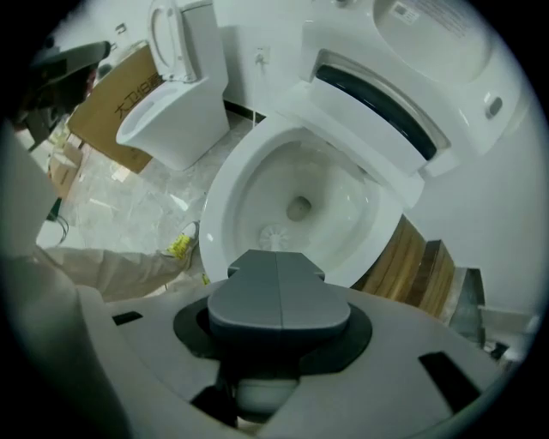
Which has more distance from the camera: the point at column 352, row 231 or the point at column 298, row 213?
point at column 298, row 213

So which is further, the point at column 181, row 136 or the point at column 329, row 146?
point at column 181, row 136

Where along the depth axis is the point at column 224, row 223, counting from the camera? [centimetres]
23.2

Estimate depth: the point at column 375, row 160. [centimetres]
21.9

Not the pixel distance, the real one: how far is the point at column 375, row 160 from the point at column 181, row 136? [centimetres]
78.4

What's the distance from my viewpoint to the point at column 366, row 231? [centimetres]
23.8

